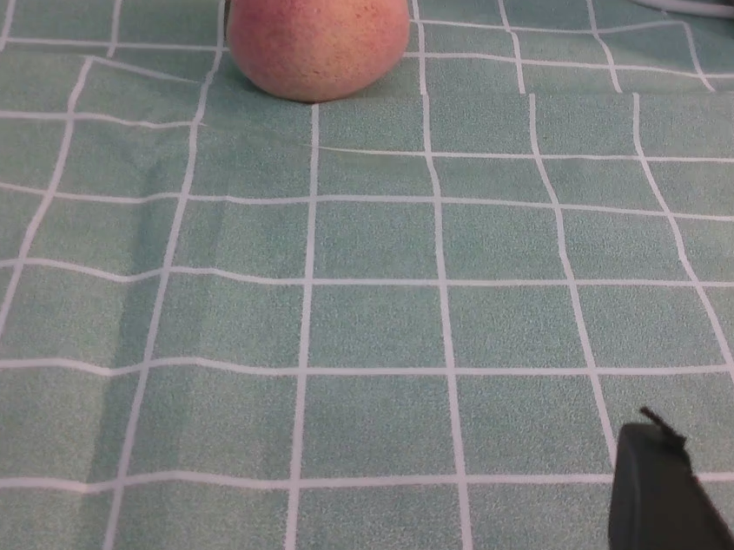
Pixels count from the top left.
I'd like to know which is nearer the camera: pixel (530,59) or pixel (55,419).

Pixel (55,419).

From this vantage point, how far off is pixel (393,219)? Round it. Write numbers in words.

Thirty centimetres.

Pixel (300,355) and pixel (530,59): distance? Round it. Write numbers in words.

Twenty-one centimetres.

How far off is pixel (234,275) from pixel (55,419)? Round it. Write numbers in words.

Seven centimetres.

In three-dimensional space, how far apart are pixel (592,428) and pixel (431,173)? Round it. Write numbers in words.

Thirteen centimetres.

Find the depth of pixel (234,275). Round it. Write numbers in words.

Twenty-eight centimetres.

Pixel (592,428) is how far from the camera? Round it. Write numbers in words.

Twenty-four centimetres.

